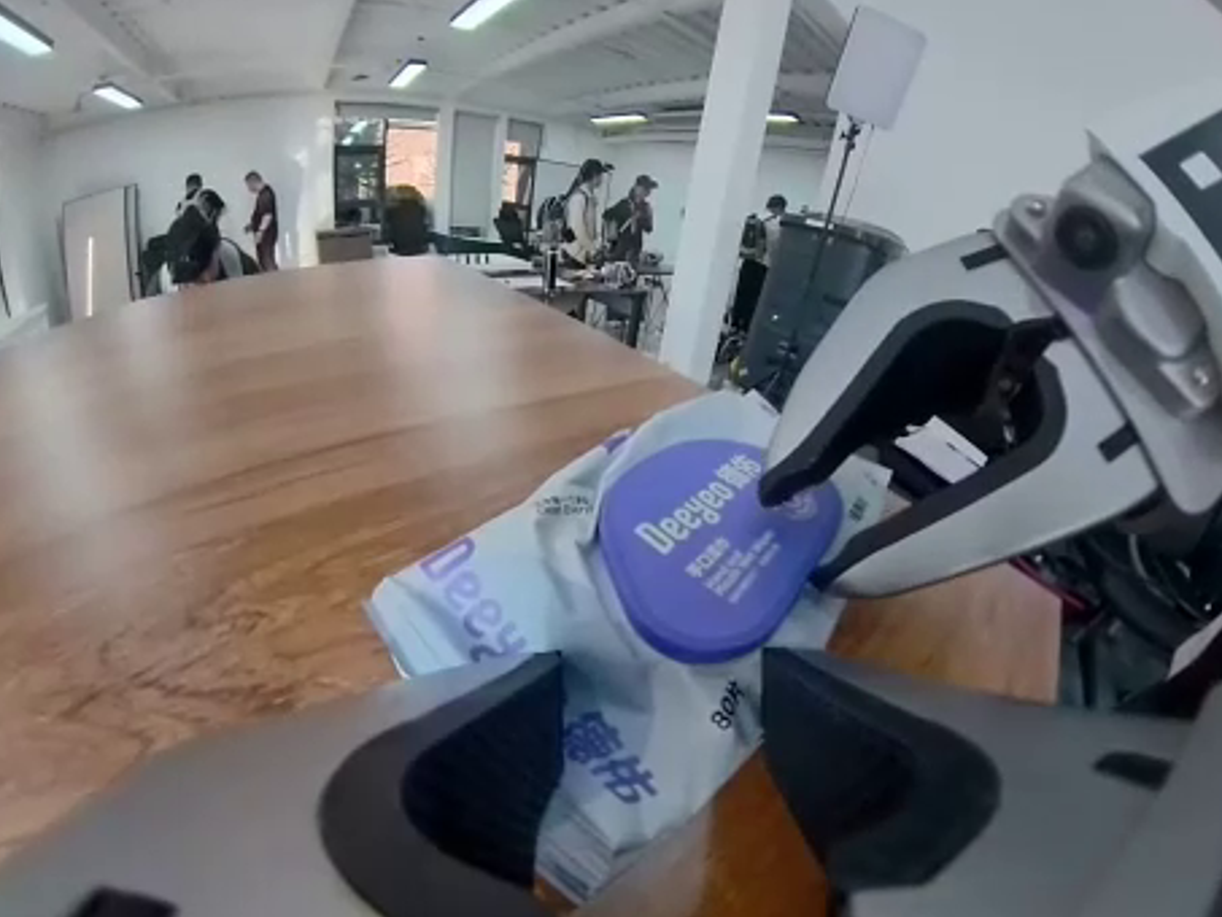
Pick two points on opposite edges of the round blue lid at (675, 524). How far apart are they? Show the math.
True size ≈ 7.1 cm
Endpoints: (611, 485), (795, 598)
Size in pixels = √((795 - 611)² + (598 - 485)²) = 216 px
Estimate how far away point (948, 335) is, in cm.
11.8
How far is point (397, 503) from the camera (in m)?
0.155
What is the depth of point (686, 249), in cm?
202.0
